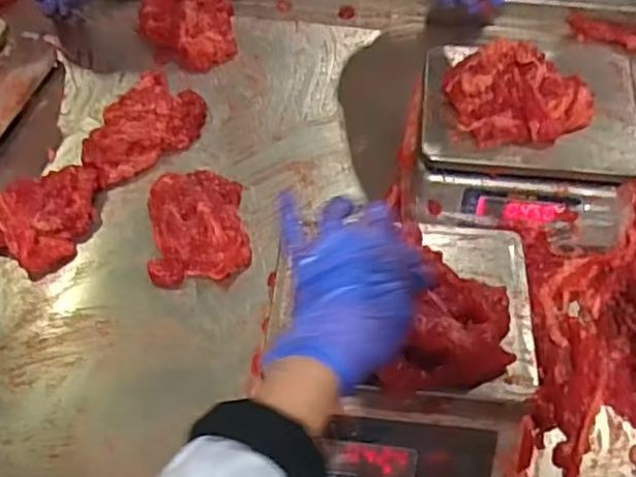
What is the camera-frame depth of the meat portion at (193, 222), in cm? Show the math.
Edge pixels: (178, 173), (178, 287)
Real span parallel to the image plane ≈ 13.3 cm
Apparent span = 287 − 173 = 114 px
Focal length ≈ 680 px
Distance from the camera = focal length × real span / apparent span = 680 × 13.3 / 114 = 79.3 cm
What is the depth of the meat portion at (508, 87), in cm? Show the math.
Edge pixels: (443, 92), (591, 92)
Real span parallel to the image plane ≈ 15.5 cm
Apparent span = 591 − 443 = 148 px
Distance from the camera = focal length × real span / apparent span = 680 × 15.5 / 148 = 71.2 cm
